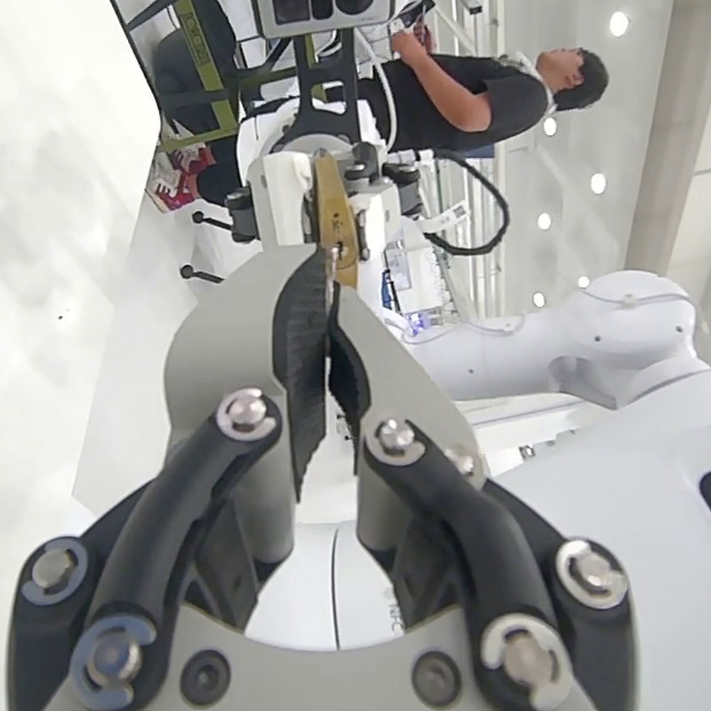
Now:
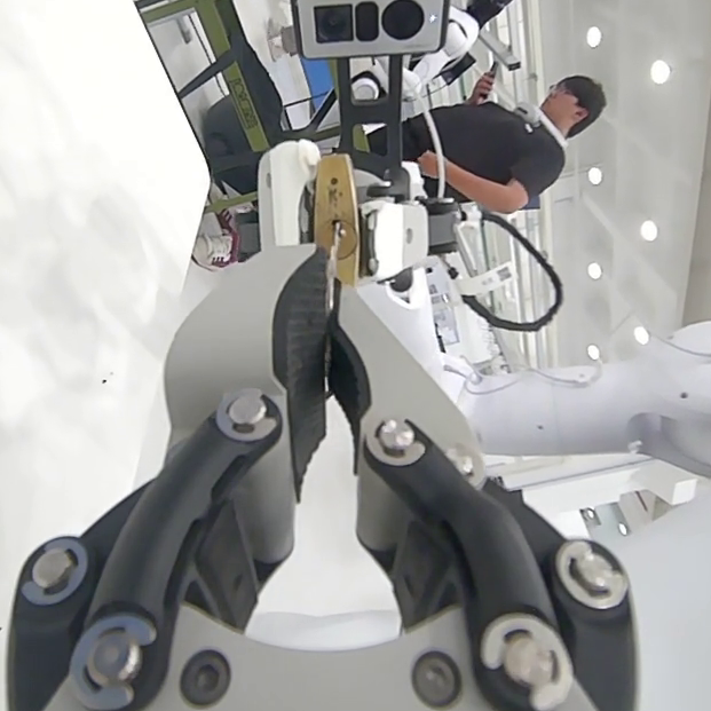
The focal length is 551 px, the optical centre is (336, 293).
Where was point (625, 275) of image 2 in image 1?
[573, 226]
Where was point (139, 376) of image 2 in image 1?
[92, 313]
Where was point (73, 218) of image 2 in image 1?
[25, 162]
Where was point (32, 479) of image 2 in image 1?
out of view
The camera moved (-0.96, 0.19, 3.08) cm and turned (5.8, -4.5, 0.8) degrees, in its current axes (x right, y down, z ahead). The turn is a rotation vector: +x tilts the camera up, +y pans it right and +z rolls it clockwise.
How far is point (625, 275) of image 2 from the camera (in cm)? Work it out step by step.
In image 1: (573, 226)
Lens distortion: small
With the camera's turn undone = (573, 226) rotated by (-5.8, 4.5, -0.8) degrees = (624, 277)
Disparity in y = 277 − 275 = 2 px, too small to triangulate
Estimated depth ≈ 514.9 cm
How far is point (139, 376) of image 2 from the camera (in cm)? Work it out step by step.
In image 1: (92, 313)
Lens distortion: small
With the camera's turn undone = (92, 313) rotated by (-5.8, 4.5, -0.8) degrees = (141, 371)
Disparity in y = 371 − 376 = -5 px, too small to triangulate
Estimated depth ≈ 39.1 cm
